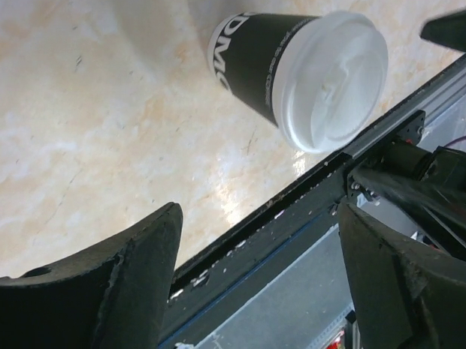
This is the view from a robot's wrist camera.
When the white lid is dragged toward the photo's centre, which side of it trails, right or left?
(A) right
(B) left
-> A
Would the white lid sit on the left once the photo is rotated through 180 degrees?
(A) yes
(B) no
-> A
